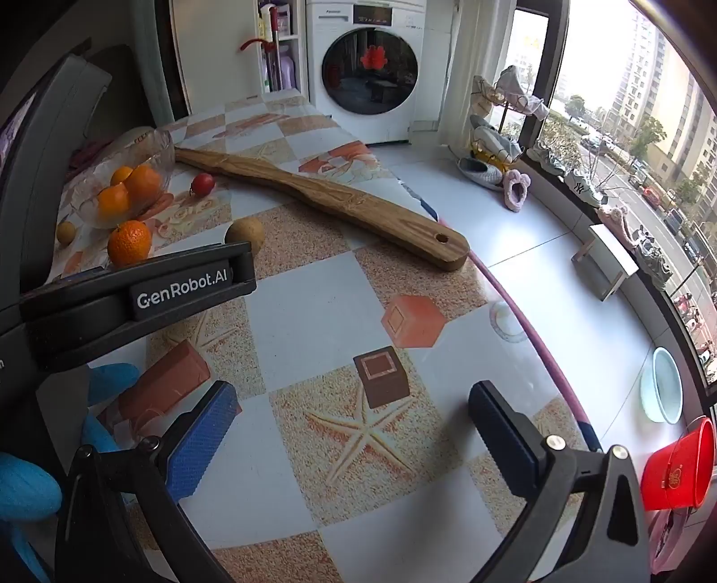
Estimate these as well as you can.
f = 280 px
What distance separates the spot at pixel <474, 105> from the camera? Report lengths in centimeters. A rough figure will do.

110 cm.

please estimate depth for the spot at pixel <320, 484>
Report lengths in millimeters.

92 mm.

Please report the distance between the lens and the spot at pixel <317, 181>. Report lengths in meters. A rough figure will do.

0.19 m.

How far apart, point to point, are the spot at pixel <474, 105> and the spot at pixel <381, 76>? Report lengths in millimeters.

534 mm.

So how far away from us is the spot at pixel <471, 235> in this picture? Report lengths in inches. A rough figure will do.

40 in.

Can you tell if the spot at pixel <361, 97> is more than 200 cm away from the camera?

No.

